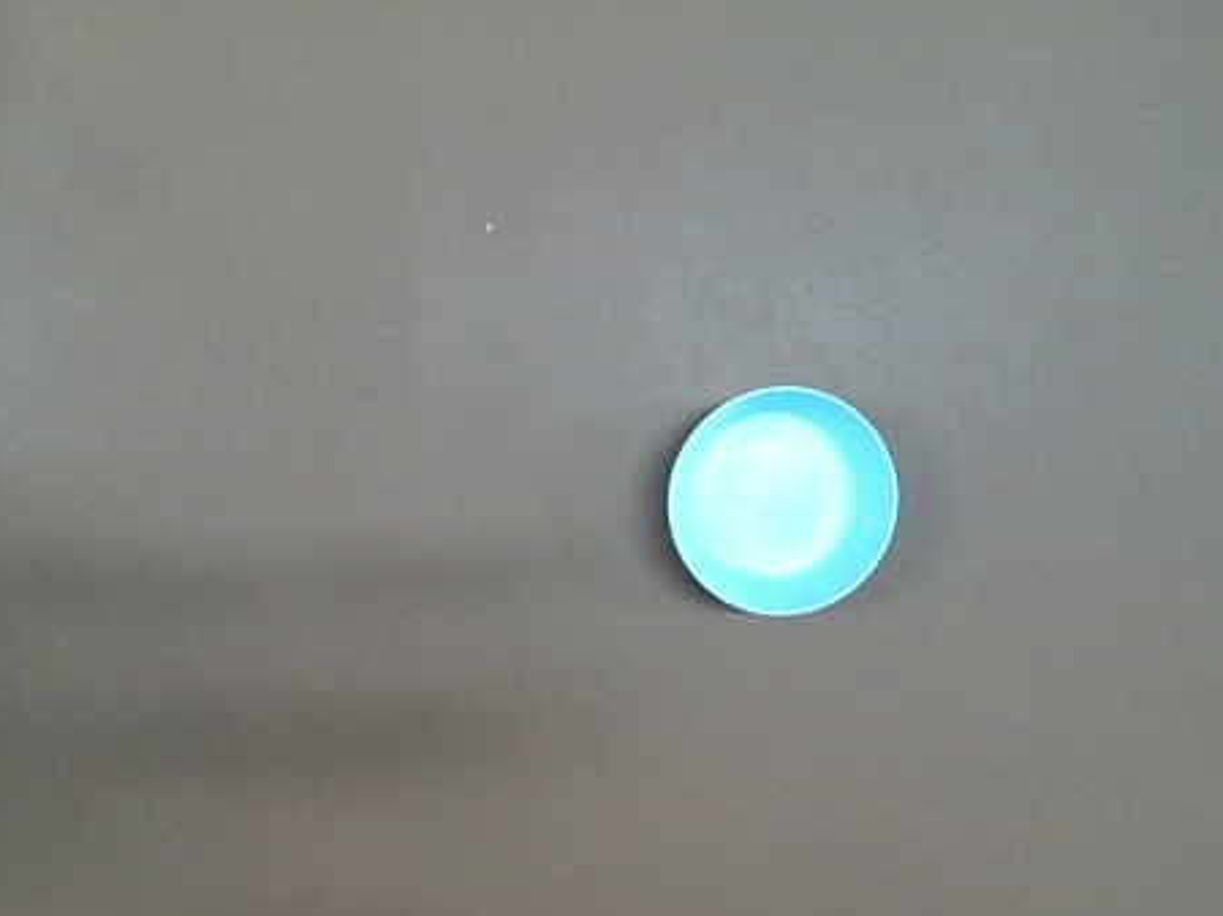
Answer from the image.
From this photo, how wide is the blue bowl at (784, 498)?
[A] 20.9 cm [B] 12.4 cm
B
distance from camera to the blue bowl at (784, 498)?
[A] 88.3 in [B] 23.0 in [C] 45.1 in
B
